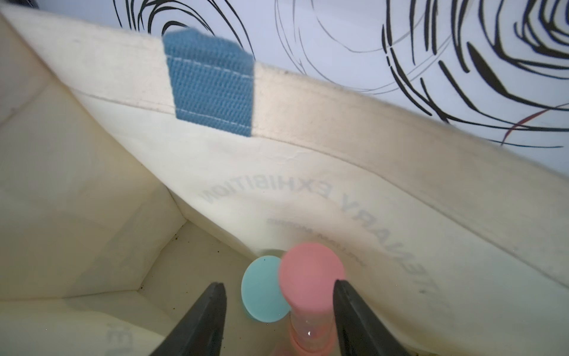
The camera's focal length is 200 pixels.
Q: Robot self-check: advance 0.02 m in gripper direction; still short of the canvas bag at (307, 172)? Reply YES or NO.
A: YES
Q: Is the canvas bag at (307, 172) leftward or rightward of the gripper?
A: Right
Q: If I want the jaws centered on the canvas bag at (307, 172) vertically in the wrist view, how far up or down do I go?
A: Up by 0.039 m
